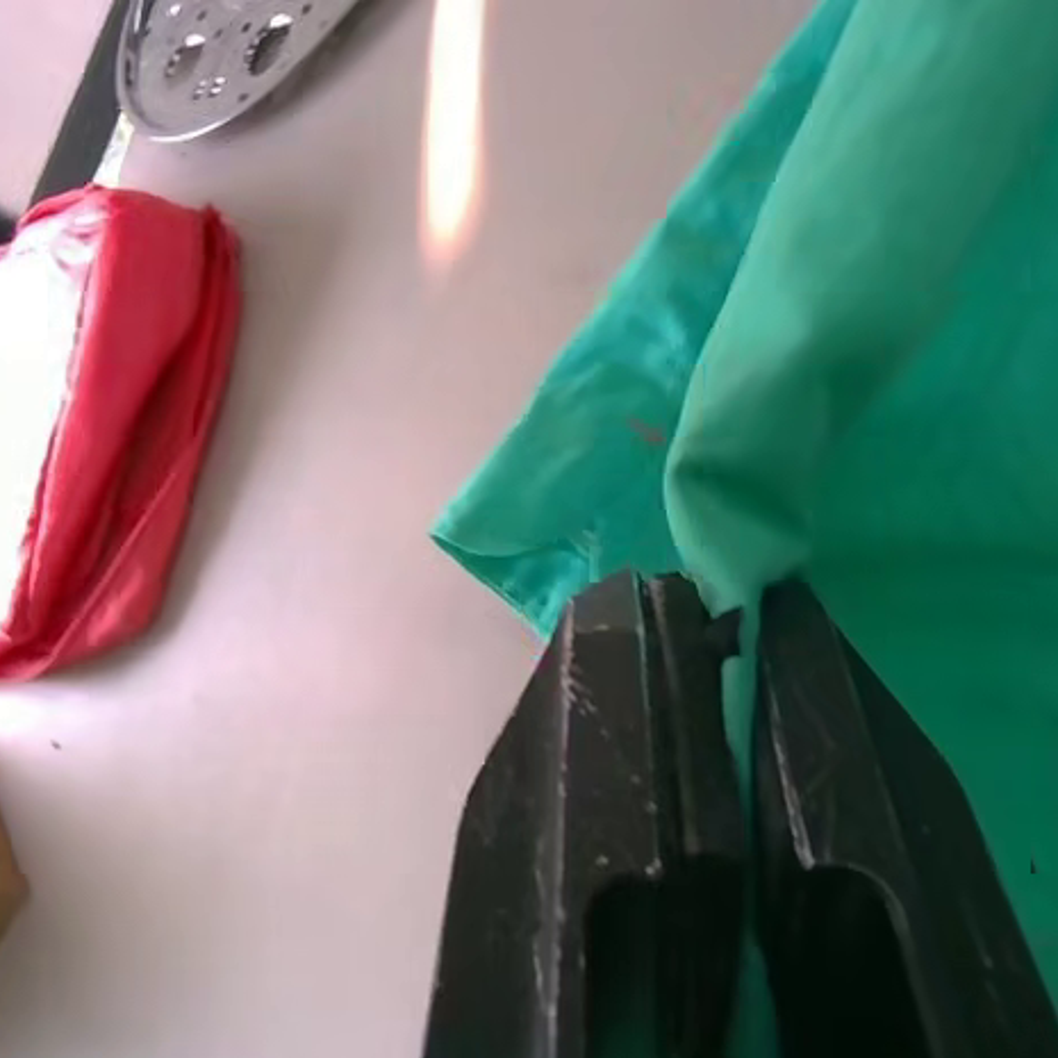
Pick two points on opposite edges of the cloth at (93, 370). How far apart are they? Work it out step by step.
Actual size ≈ 16.6 cm
Edges: (88, 190), (102, 649)
Size in the image = √((102 − 88)² + (649 − 190)²) = 459 px
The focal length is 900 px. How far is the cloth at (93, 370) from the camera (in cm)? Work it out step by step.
Distance from the camera = focal length × actual size ÷ size in the image = 900 × 16.6 ÷ 459 = 32.5 cm
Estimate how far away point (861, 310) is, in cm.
7.8
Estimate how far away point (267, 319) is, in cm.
33.8
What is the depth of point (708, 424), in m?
0.077
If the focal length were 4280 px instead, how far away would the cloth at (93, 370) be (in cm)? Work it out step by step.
Distance from the camera = focal length × actual size ÷ size in the image = 4280 × 16.6 ÷ 459 = 154.8 cm
